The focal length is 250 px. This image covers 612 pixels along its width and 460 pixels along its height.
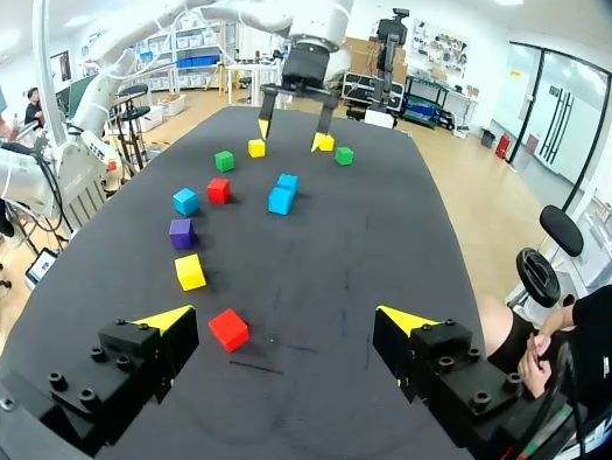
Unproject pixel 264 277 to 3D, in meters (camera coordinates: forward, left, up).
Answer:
(0.310, 0.054, -0.061)

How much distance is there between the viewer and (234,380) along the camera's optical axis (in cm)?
21.1

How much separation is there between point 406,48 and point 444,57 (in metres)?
0.730

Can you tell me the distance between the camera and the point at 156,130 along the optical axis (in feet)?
8.008

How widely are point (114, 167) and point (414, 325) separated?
77.7 centimetres

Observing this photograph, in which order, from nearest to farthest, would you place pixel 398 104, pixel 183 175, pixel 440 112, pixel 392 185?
pixel 183 175 → pixel 392 185 → pixel 398 104 → pixel 440 112

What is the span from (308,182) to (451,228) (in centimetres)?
30.0

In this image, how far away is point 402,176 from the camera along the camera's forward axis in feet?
1.780

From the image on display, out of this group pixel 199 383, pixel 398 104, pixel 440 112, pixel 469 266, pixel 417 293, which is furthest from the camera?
pixel 440 112

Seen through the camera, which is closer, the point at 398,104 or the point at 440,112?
the point at 398,104

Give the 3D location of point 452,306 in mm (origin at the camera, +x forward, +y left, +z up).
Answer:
(299, -213, -111)

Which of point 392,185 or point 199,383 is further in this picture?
point 392,185

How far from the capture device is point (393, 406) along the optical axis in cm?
20.1

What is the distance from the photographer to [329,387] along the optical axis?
8.56 inches

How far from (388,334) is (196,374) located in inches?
8.51

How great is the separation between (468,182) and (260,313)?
2.679 m

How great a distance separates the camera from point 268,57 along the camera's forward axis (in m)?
2.209

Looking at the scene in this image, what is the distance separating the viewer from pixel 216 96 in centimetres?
352.3

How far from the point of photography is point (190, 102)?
329.5cm

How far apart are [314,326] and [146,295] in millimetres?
216

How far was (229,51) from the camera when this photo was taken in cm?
323.6

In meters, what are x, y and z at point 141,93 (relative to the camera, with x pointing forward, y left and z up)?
(1.254, 1.150, 0.960)

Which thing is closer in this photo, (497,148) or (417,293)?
(417,293)
